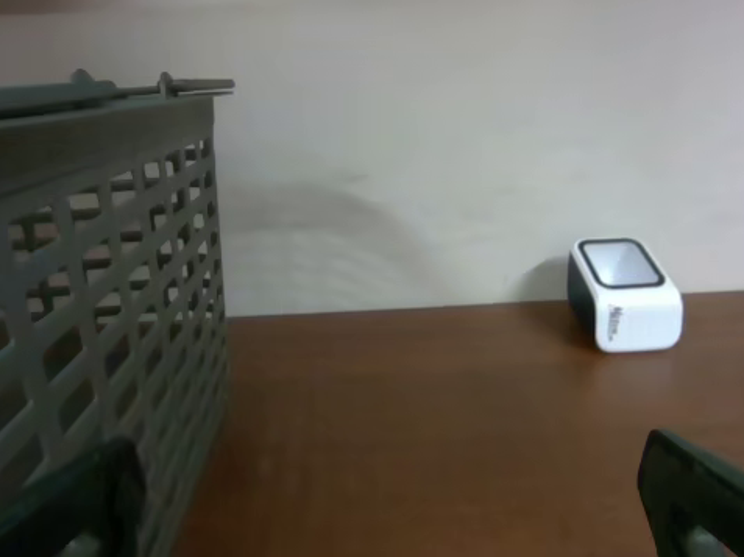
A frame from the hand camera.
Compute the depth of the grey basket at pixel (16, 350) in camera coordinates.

From where the picture was taken, the grey basket is about 6.2 inches away.

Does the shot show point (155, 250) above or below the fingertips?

In the shot, point (155, 250) is above the fingertips.

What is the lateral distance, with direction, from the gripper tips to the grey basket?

Relative to the jaws, the side-to-side position of the grey basket is 4.7 inches left.

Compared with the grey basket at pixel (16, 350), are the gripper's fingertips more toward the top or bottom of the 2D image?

The gripper's fingertips are closer to the bottom edge than the grey basket at pixel (16, 350).

